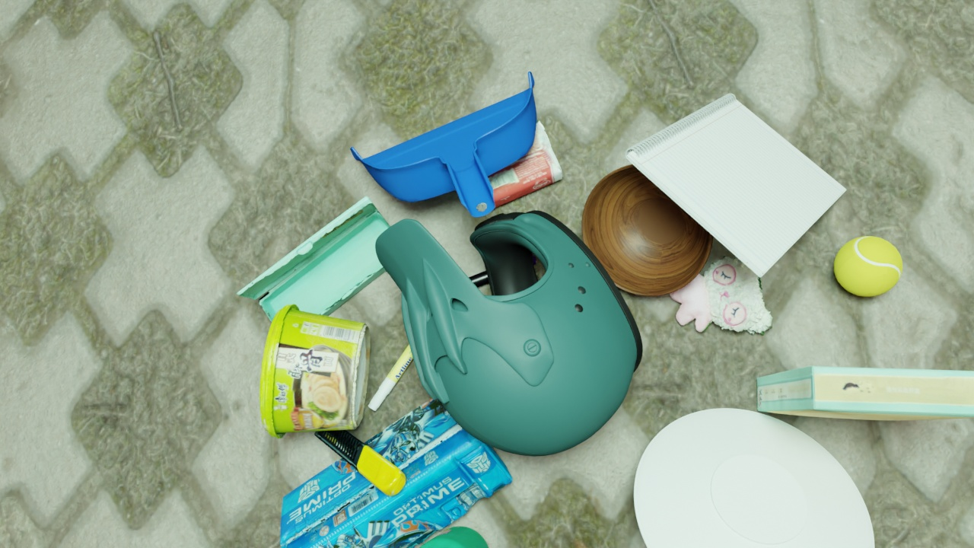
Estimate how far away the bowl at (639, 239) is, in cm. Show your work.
Edges: (592, 190), (691, 280)
Actual size ≈ 15.1 cm
Size in pixels = sqrt((691 - 592)^2 + (280 - 190)^2) = 134 px
Focal length ≈ 700 px
Distance from the camera = focal length * actual size / size in pixels = 700 * 15.1 / 134 = 78.9 cm
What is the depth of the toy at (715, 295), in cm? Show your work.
Edges: (670, 295), (763, 295)
Actual size ≈ 10.3 cm
Size in pixels = 763 - 670 = 93 px
Distance from the camera = focal length * actual size / size in pixels = 700 * 10.3 / 93 = 77.5 cm
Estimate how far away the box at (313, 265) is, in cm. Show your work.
Edges: (267, 317), (389, 225)
Actual size ≈ 18.0 cm
Size in pixels = sqrt((389 - 267)^2 + (317 - 225)^2) = 153 px
Distance from the camera = focal length * actual size / size in pixels = 700 * 18.0 / 153 = 82.4 cm
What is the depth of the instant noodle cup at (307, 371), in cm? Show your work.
Edges: (295, 305), (295, 432)
Actual size ≈ 14.0 cm
Size in pixels = 432 - 305 = 127 px
Distance from the camera = focal length * actual size / size in pixels = 700 * 14.0 / 127 = 77.2 cm
